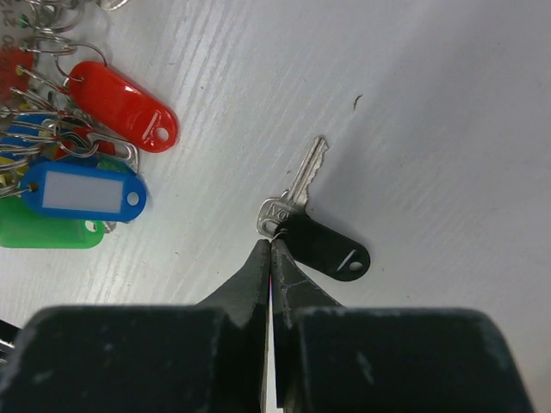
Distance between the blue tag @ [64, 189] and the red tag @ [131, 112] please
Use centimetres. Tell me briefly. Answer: Straight line: 4.1cm.
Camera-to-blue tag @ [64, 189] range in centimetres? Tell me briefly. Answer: Approximately 13.0cm.
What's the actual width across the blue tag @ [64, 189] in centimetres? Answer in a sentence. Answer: It's about 2.1cm across.
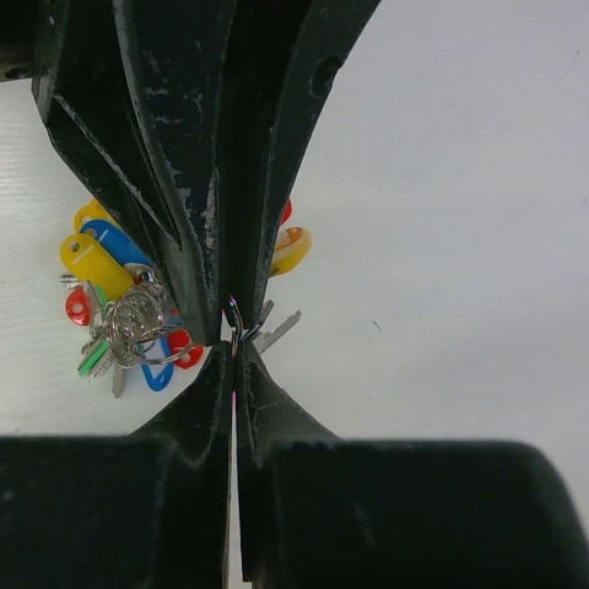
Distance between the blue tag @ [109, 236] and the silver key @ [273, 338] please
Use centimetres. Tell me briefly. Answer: Straight line: 11.8cm.
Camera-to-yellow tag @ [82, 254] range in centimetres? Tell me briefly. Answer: Approximately 25.6cm.
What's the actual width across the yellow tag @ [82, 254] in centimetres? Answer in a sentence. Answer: It's about 1.9cm across.
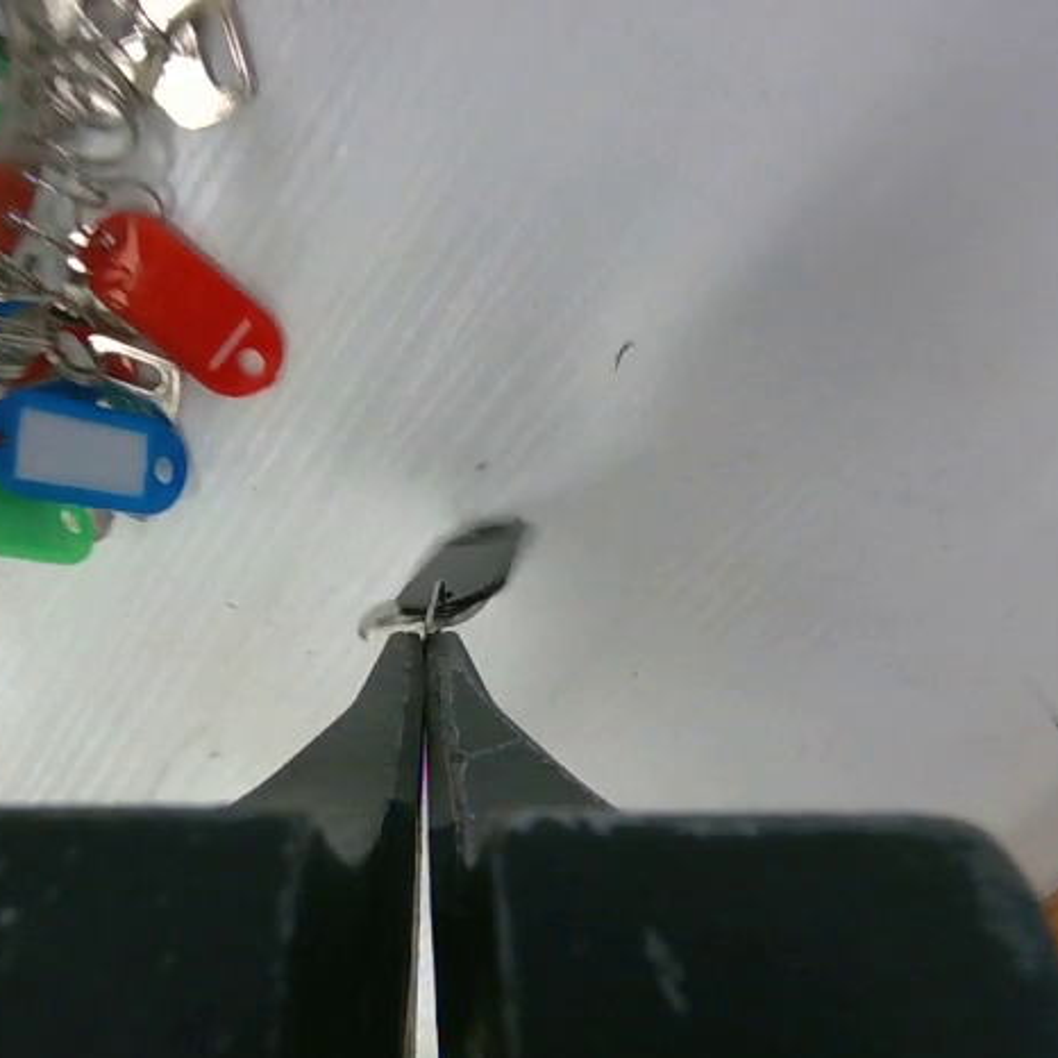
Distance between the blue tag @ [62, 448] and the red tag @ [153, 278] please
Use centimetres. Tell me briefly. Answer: Straight line: 4.2cm.
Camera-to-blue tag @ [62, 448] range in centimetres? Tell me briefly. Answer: Approximately 17.9cm.
